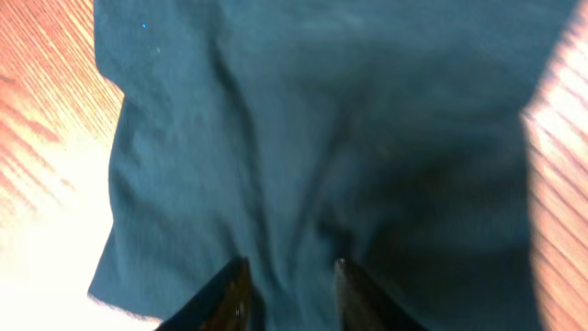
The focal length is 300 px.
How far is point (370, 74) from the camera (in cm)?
13.0
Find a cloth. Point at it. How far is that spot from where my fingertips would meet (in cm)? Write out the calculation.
Where the fingertips would meet: pixel (290, 273), depth: about 9.5 cm
Cloth: pixel (312, 138), depth: about 13.9 cm
Ahead = object depth - fingertip depth = 13.9 - 9.5 = 4.4 cm
Right of the fingertips: about 1.0 cm
Down from the fingertips: about -4.7 cm
Straight-line distance = sqrt(ahead^2 + right^2 + down^2) = sqrt(4.4^2 + 1.0^2 + (-4.7)^2) = 6.5 cm
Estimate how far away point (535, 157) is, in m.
0.129
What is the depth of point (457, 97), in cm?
12.5
